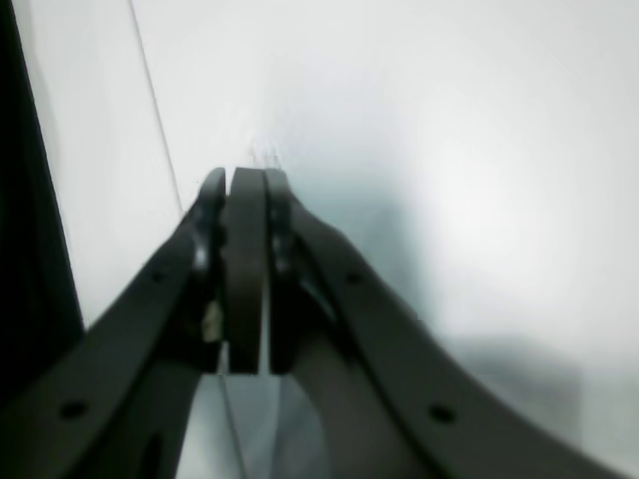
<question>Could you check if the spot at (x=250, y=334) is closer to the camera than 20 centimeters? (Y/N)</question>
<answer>Y</answer>
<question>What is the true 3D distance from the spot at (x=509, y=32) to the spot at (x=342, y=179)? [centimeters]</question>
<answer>6.0 centimeters</answer>
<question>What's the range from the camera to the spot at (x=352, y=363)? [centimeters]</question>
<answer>7.3 centimeters</answer>
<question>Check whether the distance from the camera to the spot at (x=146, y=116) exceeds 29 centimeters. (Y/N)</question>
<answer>N</answer>
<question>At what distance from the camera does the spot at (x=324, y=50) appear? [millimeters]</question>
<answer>146 millimeters</answer>
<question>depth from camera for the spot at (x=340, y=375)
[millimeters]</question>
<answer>78 millimeters</answer>
